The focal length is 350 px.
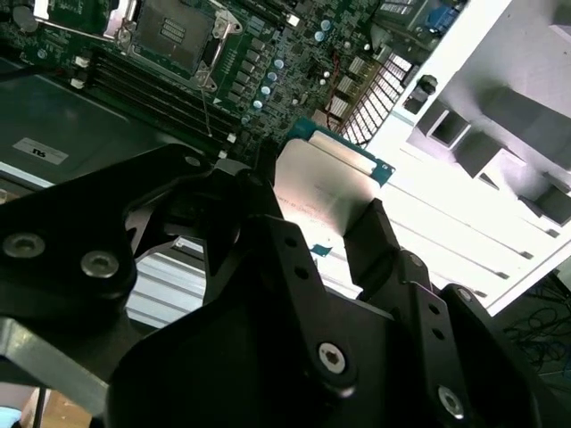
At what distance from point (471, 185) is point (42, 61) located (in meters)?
0.453

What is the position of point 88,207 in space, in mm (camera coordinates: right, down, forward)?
(-43, -1, 78)

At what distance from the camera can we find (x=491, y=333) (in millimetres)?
101

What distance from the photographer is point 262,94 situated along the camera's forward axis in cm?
32.3

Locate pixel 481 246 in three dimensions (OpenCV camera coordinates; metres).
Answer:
(0.252, 0.045, 0.448)

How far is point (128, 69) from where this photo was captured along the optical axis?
0.312 m

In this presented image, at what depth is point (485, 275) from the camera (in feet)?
1.542

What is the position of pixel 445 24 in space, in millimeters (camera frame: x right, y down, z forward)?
(86, -99, 186)

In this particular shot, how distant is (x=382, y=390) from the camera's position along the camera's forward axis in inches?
2.80

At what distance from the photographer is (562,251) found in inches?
17.40

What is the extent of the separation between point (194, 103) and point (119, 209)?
271 mm

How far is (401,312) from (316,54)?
266mm

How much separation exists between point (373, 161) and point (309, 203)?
0.111 ft

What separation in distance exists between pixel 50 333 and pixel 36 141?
0.248 metres

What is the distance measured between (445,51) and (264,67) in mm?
180

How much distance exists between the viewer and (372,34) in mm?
296

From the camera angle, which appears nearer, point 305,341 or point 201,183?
point 305,341

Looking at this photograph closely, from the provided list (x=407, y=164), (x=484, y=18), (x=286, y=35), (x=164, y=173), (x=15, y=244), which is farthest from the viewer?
(x=407, y=164)

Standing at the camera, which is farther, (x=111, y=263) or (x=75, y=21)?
(x=75, y=21)

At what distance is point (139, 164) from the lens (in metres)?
0.099

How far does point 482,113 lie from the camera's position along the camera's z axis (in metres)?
0.346

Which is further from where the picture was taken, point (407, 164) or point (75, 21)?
point (407, 164)

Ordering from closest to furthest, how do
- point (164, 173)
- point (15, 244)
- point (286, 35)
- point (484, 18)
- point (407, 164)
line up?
1. point (15, 244)
2. point (164, 173)
3. point (484, 18)
4. point (286, 35)
5. point (407, 164)
